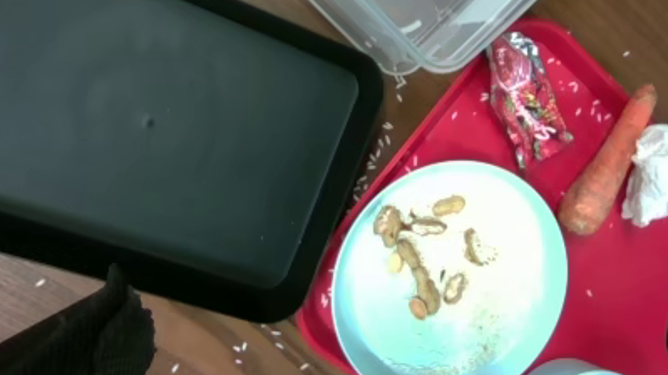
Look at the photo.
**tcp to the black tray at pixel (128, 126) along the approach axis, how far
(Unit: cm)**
Roughly 24.1 cm ahead of the tips.

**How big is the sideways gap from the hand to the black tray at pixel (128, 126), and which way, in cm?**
Should be 18.2 cm left.

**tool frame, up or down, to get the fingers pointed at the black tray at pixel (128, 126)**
You'd move down.

